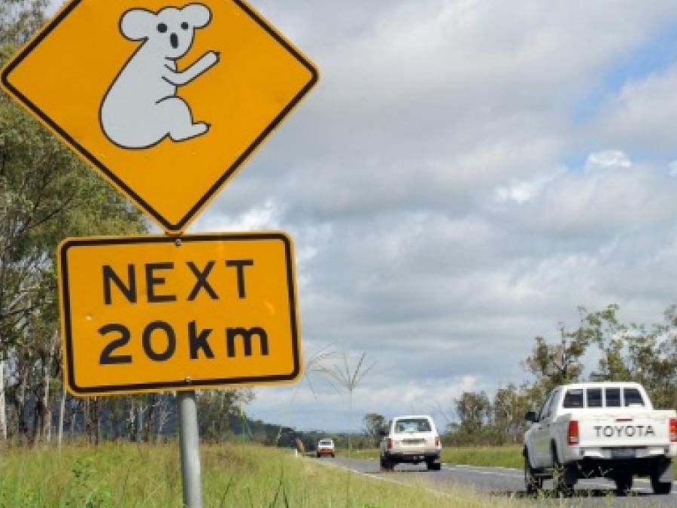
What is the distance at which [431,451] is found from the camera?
37.4 meters

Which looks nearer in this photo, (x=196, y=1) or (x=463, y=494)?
(x=196, y=1)

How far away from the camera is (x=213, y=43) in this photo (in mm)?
4519

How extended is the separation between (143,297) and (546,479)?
74.2ft

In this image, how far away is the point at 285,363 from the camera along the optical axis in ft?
14.6

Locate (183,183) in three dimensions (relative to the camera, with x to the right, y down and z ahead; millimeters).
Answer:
(-528, -240, 4466)

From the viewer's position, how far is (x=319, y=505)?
8.15 metres

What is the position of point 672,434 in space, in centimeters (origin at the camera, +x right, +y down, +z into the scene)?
(514, 278, 2009)

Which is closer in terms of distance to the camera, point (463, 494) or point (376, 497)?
point (376, 497)

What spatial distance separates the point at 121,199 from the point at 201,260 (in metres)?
36.9

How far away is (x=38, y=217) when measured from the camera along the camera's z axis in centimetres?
4034

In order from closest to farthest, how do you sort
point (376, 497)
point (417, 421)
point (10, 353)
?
point (376, 497) < point (417, 421) < point (10, 353)

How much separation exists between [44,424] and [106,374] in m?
54.9

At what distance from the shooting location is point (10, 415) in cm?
6164

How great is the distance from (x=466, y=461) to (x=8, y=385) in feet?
72.0

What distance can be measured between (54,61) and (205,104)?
58cm

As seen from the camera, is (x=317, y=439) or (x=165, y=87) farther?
(x=317, y=439)

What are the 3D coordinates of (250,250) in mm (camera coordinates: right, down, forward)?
(-300, -13, 4457)

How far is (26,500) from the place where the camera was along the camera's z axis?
702 cm

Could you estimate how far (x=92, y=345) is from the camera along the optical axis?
4383mm

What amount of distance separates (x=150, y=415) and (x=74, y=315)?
1130cm

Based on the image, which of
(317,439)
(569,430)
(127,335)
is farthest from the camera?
(569,430)

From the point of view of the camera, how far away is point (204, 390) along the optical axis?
4.48 m
